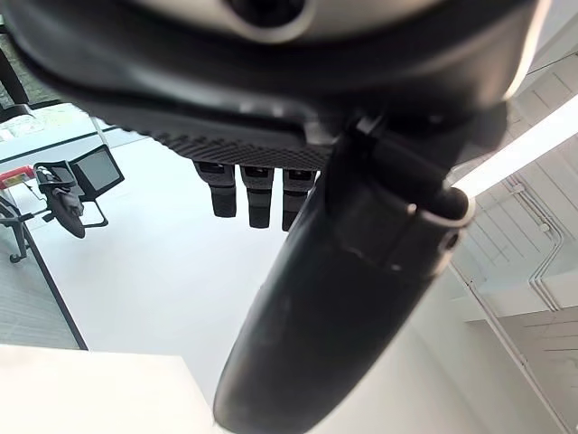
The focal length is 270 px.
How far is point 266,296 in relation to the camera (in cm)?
7.0

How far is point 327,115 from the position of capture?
2.00 inches

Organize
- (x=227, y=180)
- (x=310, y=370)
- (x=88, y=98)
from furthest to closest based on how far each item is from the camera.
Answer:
(x=227, y=180), (x=310, y=370), (x=88, y=98)

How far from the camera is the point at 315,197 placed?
0.214 feet

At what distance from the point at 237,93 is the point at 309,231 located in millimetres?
31

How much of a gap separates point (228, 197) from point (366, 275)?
0.349 ft

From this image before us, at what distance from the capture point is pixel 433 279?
0.206 feet

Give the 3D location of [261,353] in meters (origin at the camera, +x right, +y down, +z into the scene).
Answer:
(-0.011, 0.033, 0.072)

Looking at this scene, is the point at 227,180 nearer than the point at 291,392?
No

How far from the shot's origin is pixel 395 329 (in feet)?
0.22

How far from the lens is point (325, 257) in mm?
61

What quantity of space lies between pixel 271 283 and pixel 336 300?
0.057ft

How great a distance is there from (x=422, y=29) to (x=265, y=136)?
31 mm

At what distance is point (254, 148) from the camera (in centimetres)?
7.1

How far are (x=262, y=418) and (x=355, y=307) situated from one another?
0.05 meters

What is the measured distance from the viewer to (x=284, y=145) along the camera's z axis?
57 millimetres

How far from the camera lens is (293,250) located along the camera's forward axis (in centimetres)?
6.6

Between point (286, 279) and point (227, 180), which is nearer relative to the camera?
point (286, 279)

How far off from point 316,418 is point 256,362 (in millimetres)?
25

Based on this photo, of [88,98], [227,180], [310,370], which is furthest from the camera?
[227,180]

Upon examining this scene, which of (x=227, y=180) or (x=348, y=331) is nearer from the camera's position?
(x=348, y=331)

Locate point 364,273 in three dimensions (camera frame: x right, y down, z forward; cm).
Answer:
(1.4, 1.0, 6.1)

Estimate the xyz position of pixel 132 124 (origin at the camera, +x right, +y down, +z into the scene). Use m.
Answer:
(-0.034, -0.021, 0.055)
